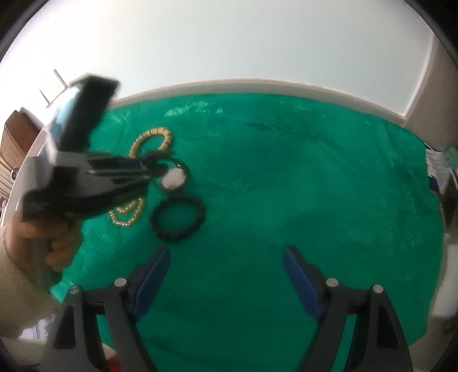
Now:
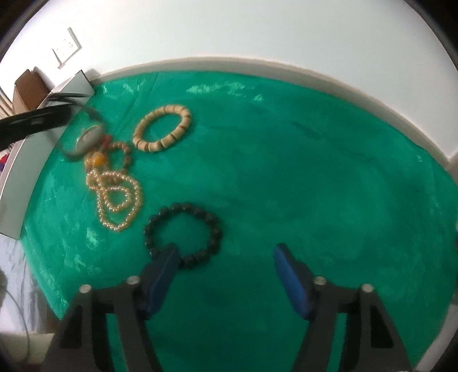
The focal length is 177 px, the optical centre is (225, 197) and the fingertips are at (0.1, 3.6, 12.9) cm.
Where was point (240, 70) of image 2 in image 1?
[203, 91]
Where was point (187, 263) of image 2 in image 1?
[183, 235]
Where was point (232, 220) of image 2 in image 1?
[212, 198]
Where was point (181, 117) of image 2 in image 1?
[164, 136]
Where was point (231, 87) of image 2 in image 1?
[198, 106]
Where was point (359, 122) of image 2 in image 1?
[303, 109]
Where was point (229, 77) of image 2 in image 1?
[195, 98]
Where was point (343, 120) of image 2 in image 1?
[289, 110]
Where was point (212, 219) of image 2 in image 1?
[198, 200]
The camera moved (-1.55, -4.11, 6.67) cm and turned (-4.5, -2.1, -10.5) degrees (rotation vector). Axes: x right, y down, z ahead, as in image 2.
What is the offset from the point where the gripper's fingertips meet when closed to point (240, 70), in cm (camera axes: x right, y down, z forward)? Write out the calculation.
In image 1: (203, 91)
Lens distortion: too large to triangulate
Depth by eye ≈ 22.5 cm
Right of the camera ≈ 2.4 cm
Down from the camera ≈ -19.9 cm
From the fingertips = (right, down, depth) − fingertips = (2.4, -19.9, 22.5) − (0.1, 3.6, 12.9) = (2.3, -23.5, 9.6) cm
If I closed now, would that point be between the fingertips? no
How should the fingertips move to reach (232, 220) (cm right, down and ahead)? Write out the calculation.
In image 1: (212, 198)
Lens distortion: small
Without the rotation = (212, 198) rotated by (4.5, 2.1, 10.5) degrees = (220, 182)
Disparity in y = 182 − 220 = -38 px
Pixels from centre = 182 − 197 = -15 px
Depth = (focal length × move down − pixels from centre × move ahead) ÷ disparity = (177 × (-4.11) − (-15) × 6.67) ÷ (-38) = (-727.47 − (-100.05)) ÷ (-38) = -627.42 ÷ (-38) = 16.5 cm
Right of the camera = (x − centre x) × depth ÷ focal length = (232 − 225) × 16.5 ÷ 177 = 0.7 cm
Down from the camera = (y − centre y) × depth ÷ focal length = (220 − 197) × 16.5 ÷ 177 = 2.1 cm
From the fingertips = (right, down, depth) − fingertips = (0.7, 2.1, 16.5) − (0.1, 3.6, 12.9) = (0.6, -1.5, 3.6) cm
If I closed now, would that point be between the fingertips? no
